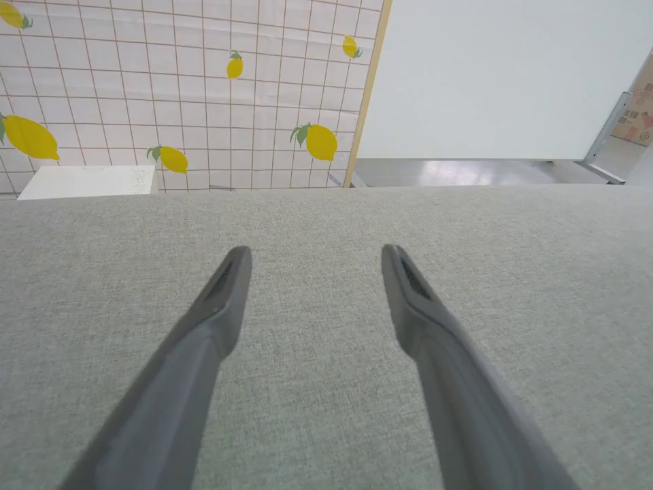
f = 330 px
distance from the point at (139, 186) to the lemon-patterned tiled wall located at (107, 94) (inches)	7.1
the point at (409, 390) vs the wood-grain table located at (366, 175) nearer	wood-grain table not found
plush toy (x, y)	no plush toy in this image
